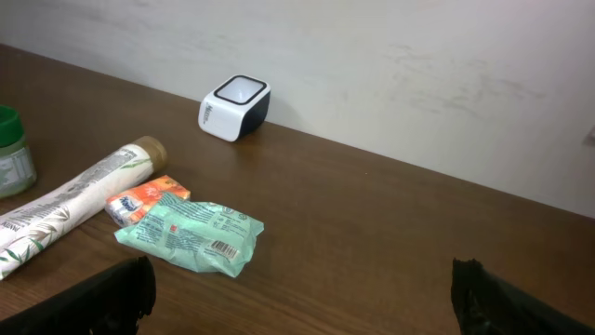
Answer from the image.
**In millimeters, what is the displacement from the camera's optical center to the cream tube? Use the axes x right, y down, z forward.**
[-231, 49, 273]

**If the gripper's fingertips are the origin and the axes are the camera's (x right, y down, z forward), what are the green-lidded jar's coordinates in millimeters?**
[-296, -30, 224]

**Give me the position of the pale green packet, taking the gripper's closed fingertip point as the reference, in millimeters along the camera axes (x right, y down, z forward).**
[-93, 30, 195]

